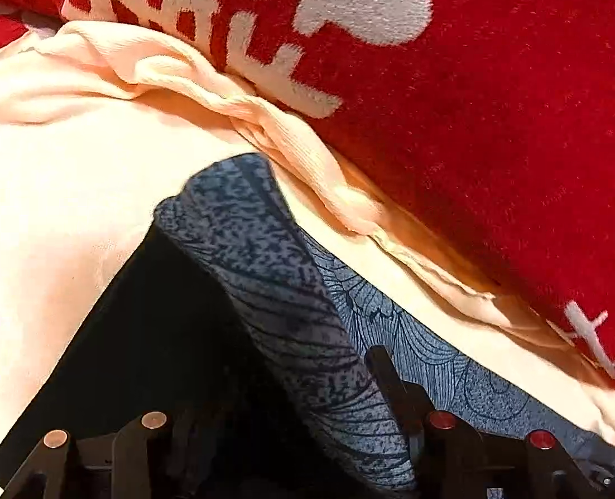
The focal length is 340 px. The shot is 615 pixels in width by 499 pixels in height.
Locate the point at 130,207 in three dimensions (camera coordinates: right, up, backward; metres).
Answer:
(-0.086, 0.022, -0.152)

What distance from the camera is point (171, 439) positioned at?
0.08m

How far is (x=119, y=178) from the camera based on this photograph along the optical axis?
0.504 ft

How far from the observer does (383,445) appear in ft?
0.25

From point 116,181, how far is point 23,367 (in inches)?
4.10

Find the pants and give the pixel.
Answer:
[274,286]

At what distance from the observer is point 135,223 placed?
0.15 m

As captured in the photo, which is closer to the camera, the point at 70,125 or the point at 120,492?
the point at 120,492

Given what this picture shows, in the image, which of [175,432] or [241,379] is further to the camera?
[241,379]

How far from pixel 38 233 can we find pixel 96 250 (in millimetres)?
35

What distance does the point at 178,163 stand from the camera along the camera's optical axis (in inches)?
6.51

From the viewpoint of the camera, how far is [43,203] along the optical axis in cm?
13.6

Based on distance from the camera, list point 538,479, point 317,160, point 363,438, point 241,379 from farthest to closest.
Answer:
point 317,160 → point 241,379 → point 363,438 → point 538,479

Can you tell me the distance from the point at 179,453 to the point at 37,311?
0.353 ft

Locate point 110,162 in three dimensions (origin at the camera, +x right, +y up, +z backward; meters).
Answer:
(-0.102, 0.046, -0.154)

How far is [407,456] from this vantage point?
0.07 metres

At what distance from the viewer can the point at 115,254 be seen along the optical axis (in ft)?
0.47

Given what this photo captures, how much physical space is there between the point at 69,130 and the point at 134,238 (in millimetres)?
79

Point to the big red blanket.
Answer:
(519,80)
